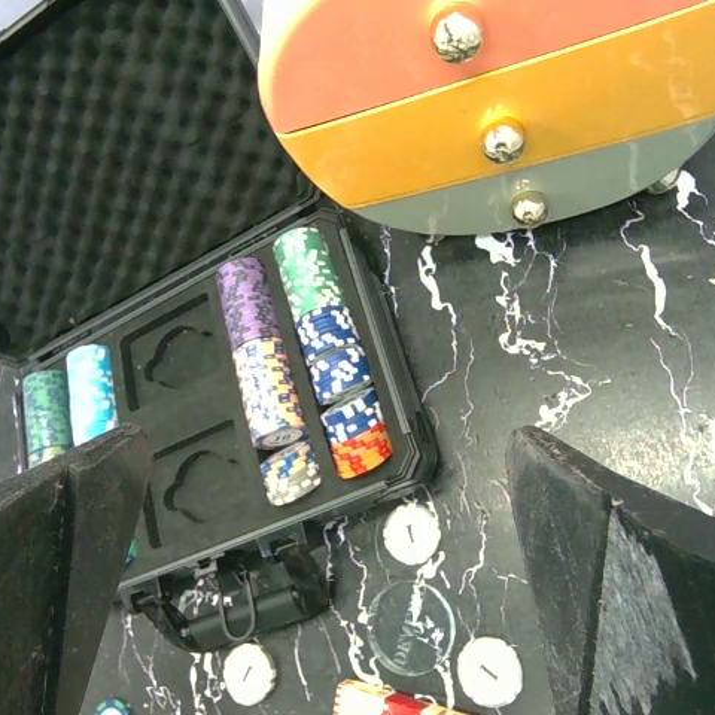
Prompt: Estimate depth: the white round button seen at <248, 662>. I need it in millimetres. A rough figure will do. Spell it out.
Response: four hundred fifty-four millimetres

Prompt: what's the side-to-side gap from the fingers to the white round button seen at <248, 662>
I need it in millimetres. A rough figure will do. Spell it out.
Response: sixty-nine millimetres to the left

